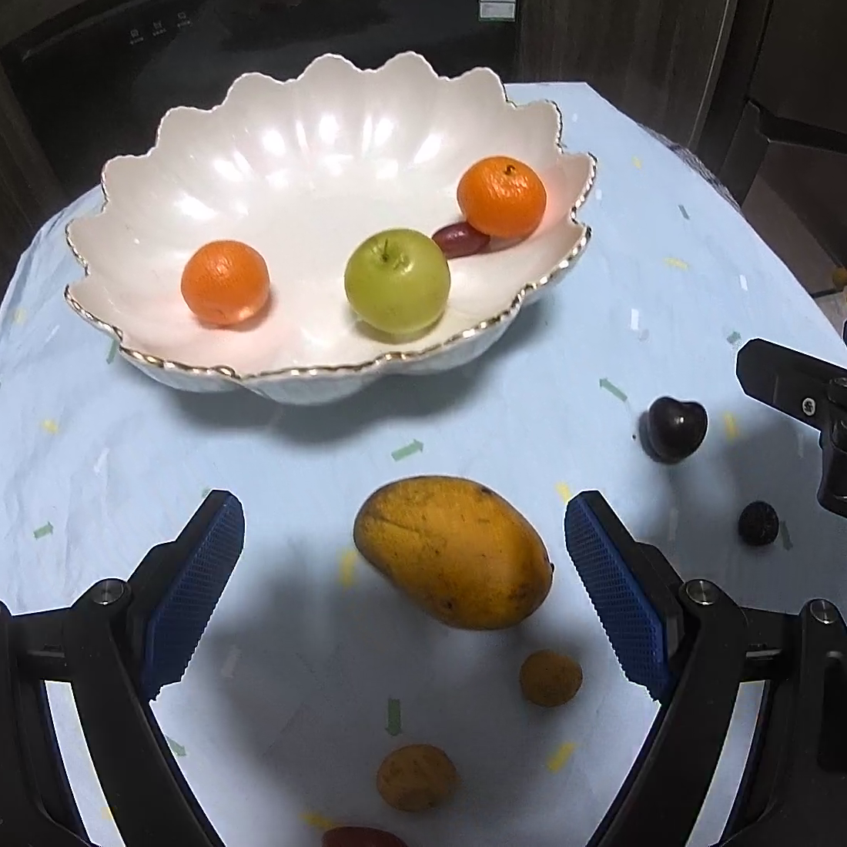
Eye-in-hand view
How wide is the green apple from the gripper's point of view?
Around 0.046 m
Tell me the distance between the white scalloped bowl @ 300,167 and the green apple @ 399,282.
Around 0.169 m
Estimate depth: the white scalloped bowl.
Around 0.310 m
